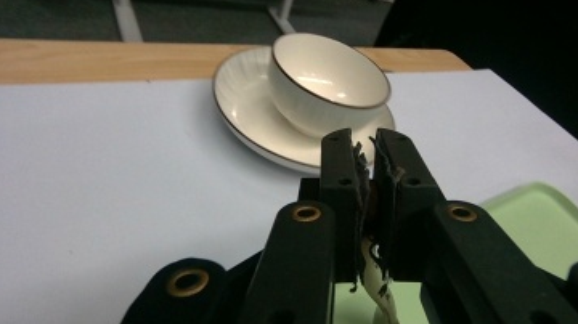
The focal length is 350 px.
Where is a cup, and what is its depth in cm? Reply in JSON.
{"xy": [329, 85], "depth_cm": 36.5}
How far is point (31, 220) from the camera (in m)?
0.208
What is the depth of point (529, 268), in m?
0.058
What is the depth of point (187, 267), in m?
0.061
